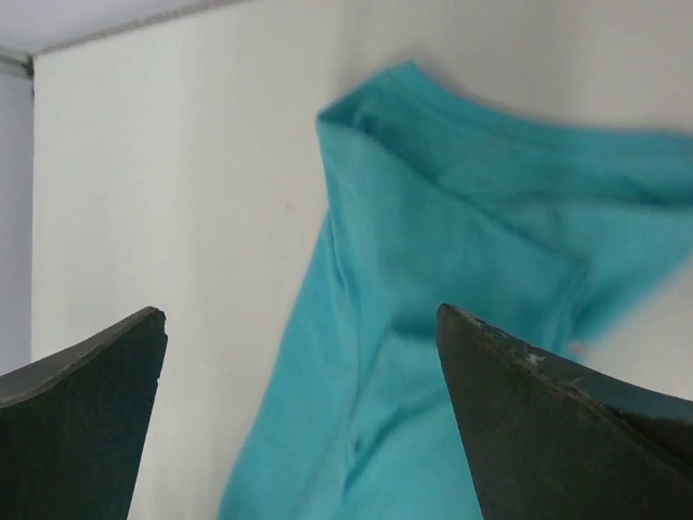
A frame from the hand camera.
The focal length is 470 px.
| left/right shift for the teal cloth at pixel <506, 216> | 12.7 cm right |
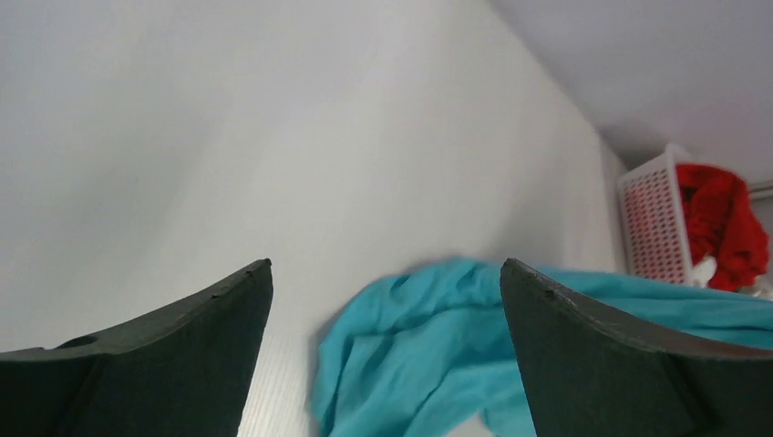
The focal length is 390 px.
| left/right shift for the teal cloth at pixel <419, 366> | 3.0 cm right |
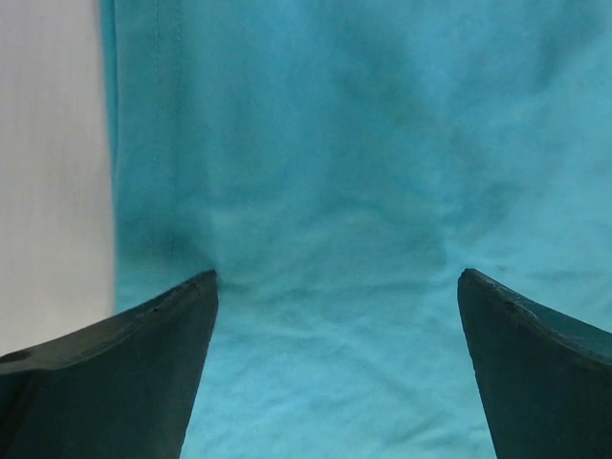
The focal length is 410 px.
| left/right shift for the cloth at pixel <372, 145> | 1.3 cm right |
